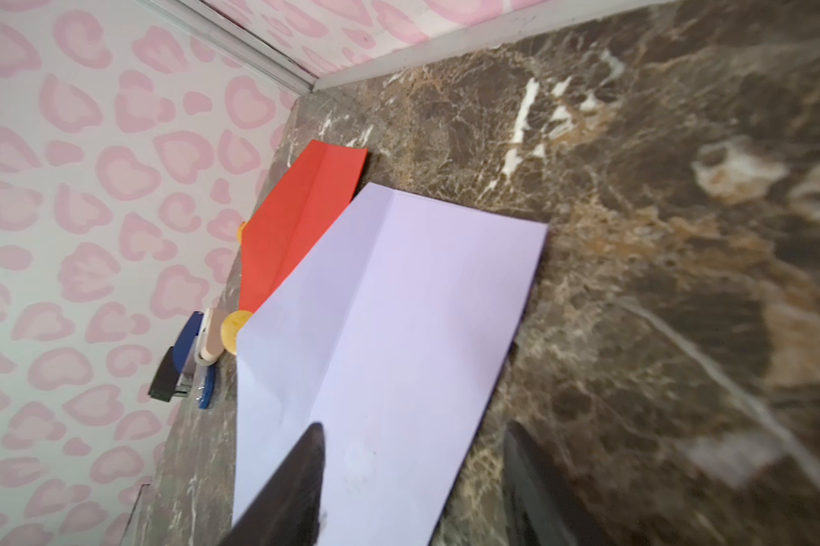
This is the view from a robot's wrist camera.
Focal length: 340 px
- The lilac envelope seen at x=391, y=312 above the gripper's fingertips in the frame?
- Yes.
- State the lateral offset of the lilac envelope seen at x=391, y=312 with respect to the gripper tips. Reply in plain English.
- My estimate is 1.0 cm to the left.
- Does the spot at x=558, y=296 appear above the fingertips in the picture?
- Yes.
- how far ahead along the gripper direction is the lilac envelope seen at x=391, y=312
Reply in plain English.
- 7.0 cm.
